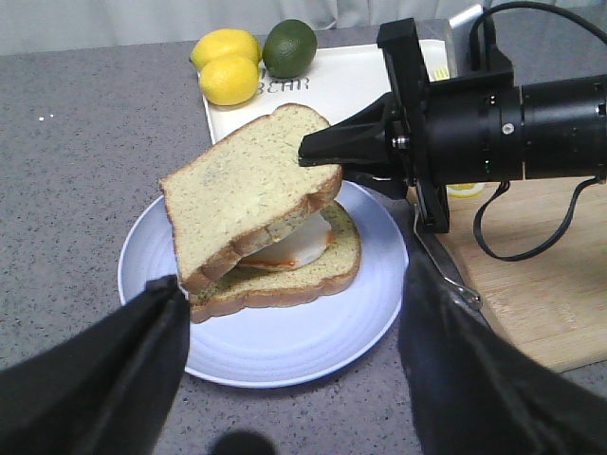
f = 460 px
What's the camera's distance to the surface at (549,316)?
345 mm

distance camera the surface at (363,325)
345 mm

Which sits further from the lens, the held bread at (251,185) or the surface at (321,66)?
The surface at (321,66)

